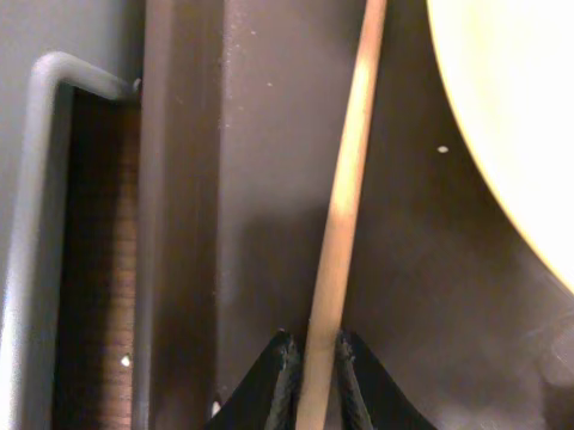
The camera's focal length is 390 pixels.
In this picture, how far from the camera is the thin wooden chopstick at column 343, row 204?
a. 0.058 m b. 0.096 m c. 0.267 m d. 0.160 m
b

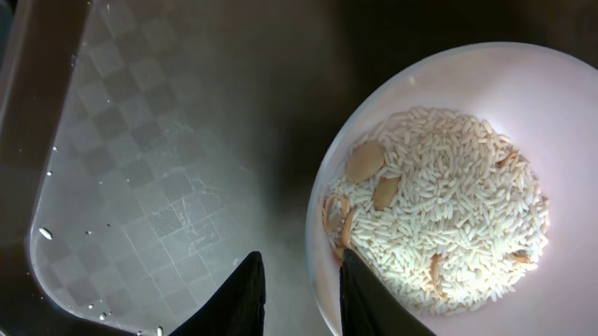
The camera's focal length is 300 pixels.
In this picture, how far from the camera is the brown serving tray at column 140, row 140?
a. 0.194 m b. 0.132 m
b

